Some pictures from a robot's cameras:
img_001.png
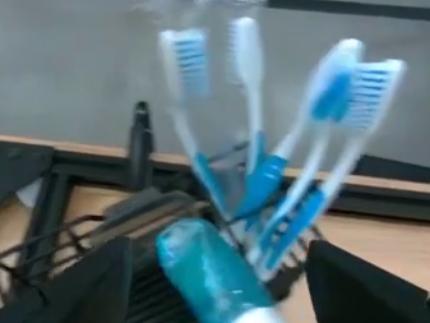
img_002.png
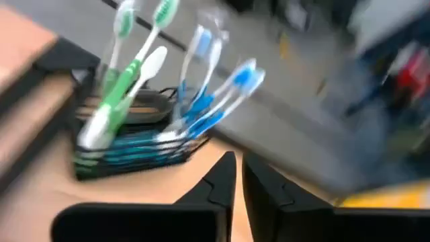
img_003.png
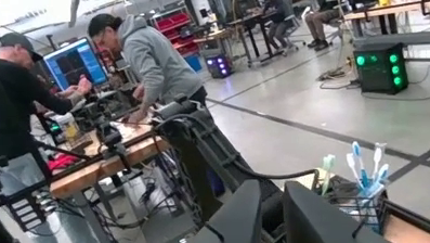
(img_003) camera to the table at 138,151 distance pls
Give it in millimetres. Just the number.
1918

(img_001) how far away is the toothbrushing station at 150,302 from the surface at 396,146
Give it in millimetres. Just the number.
1315

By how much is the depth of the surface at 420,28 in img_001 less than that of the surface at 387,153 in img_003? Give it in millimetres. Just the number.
855

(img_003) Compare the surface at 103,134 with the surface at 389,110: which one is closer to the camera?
surface at 103,134

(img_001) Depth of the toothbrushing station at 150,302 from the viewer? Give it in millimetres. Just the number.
258

